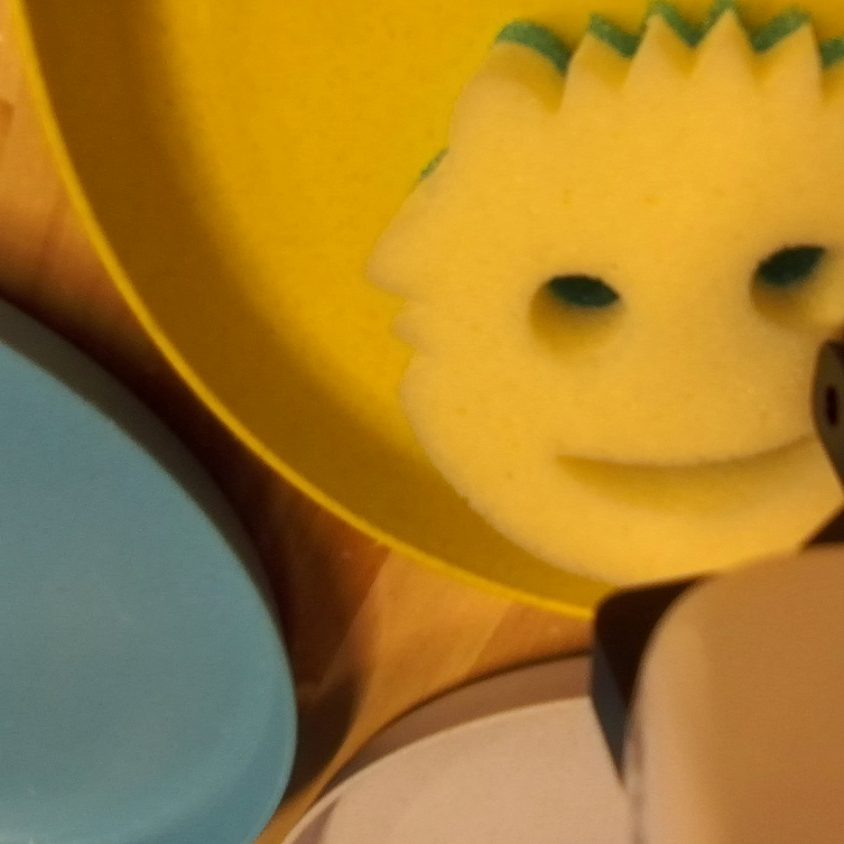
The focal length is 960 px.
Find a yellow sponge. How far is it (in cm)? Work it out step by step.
Position in the image: (644, 375)
Edges: (508, 537), (813, 28)
Apparent size = √((813 - 508)² + (537 - 28)²) = 593 px
True size ≈ 10.0 cm
Distance from the camera = focal length · true size / apparent size = 960 · 10.0 / 593 = 16.2 cm
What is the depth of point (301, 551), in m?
0.243
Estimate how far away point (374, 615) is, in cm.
25.5
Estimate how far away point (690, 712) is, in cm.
6.8
